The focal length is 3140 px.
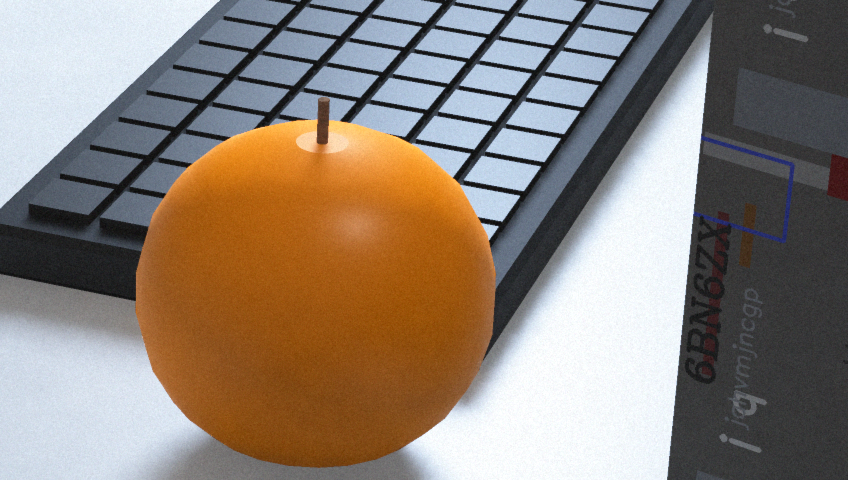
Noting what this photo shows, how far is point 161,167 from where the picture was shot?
79.8cm

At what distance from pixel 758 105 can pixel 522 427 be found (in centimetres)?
12.5

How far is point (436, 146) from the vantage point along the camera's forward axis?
2.691ft

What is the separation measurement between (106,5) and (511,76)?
143 mm

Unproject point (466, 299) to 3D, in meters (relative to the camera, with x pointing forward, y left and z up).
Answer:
(0.676, -0.009, -0.013)

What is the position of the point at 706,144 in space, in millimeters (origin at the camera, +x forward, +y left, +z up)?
(639, -58, 19)

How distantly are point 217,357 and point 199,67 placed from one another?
0.20 meters

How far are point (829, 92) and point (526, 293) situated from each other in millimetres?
172

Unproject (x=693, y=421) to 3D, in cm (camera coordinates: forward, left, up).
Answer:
(66.6, -5.7, -3.9)

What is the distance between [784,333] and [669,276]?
0.493ft

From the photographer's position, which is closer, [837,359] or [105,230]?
[837,359]

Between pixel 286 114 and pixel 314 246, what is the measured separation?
17.5cm

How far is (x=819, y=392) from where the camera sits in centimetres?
64.6

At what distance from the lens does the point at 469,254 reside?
678 millimetres

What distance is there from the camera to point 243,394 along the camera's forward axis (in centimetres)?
66.7

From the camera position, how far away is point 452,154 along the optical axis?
32.03 inches

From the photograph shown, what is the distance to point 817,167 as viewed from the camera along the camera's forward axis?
62.7 centimetres

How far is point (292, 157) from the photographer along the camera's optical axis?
2.214 ft

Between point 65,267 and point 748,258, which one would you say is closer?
point 748,258

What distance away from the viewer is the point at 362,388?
66.5 cm
